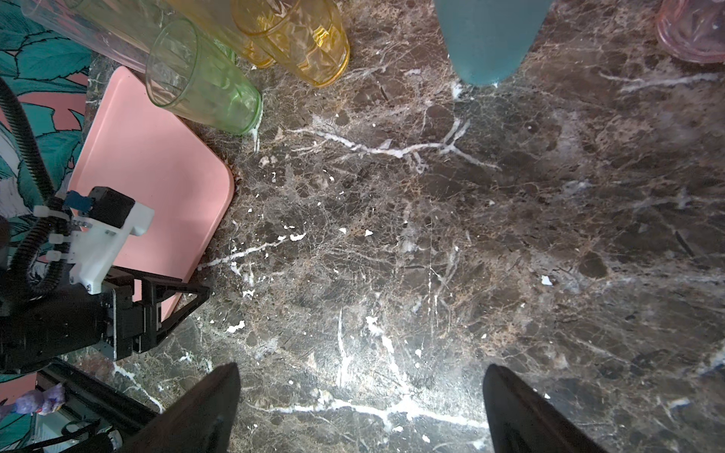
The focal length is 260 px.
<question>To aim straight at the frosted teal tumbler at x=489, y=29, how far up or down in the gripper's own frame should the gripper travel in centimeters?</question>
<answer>up by 12.2</answer>
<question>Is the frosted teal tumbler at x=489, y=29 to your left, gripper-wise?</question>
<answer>No.</answer>
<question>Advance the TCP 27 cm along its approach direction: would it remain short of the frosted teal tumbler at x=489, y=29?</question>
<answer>No.</answer>
